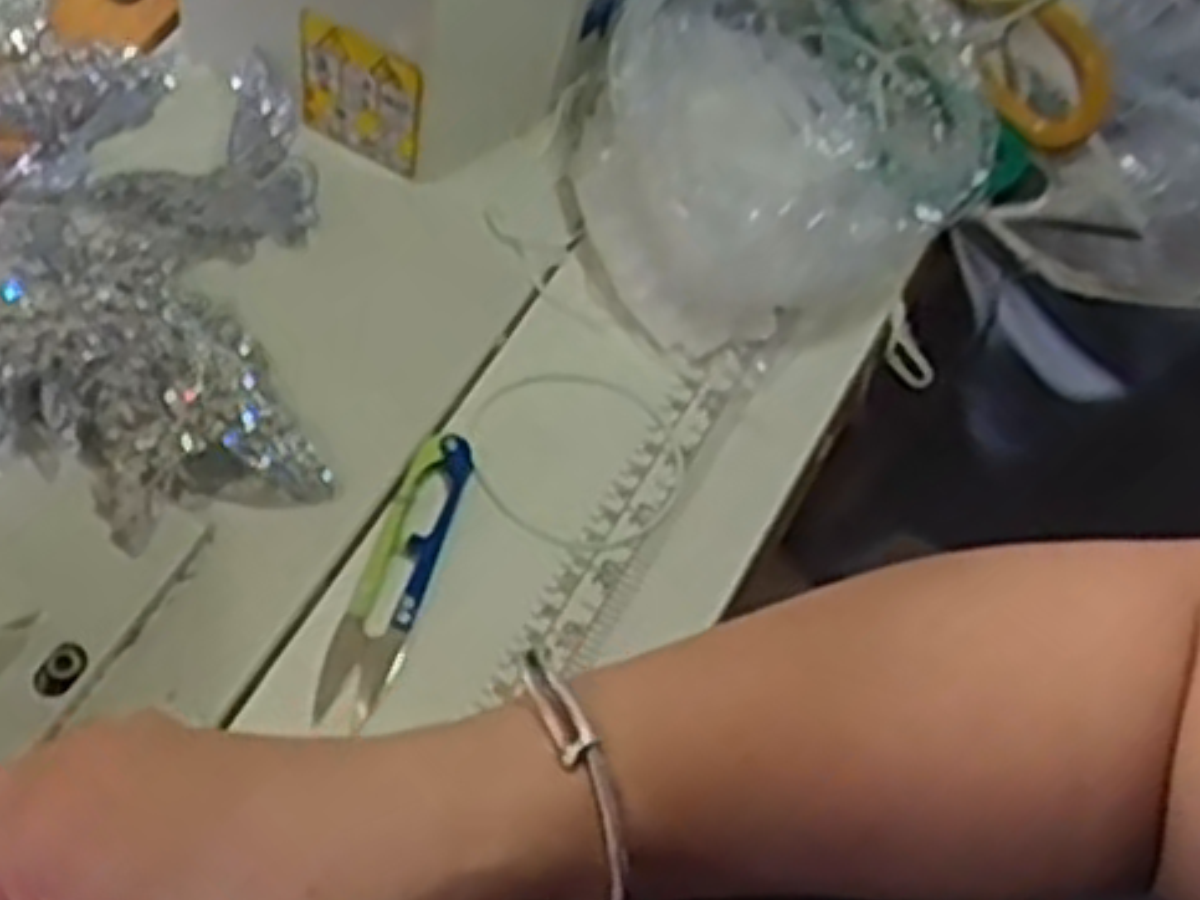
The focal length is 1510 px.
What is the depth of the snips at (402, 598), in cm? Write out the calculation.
Endpoints: (443, 430), (324, 727)
Actual span ≈ 10.2 cm
Span in the image = sqrt((443 - 324)^2 + (727 - 430)^2) = 320 px
Distance = focal length * actual span / span in the image = 1510 * 10.2 / 320 = 48.1 cm
